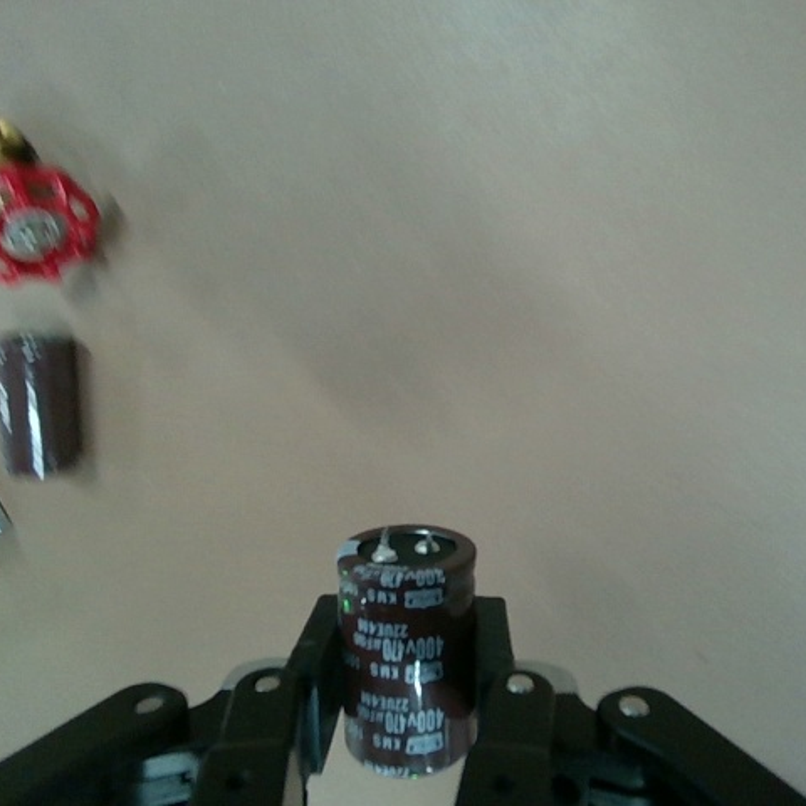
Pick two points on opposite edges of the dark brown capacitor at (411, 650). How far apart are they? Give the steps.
True span ≈ 2.7 cm
Endpoints: (345, 651), (474, 650)
Apparent span = sqrt((474 - 345)^2 + (651 - 650)^2) = 129 px
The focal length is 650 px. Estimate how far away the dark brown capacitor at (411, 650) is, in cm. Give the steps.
Distance = focal length * true span / apparent span = 650 * 2.7 / 129 = 13.6 cm
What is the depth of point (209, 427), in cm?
28.6
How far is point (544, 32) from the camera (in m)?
0.213
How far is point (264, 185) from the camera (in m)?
0.253
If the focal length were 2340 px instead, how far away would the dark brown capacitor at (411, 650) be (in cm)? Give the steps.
Distance = focal length * true span / apparent span = 2340 * 2.7 / 129 = 49.0 cm
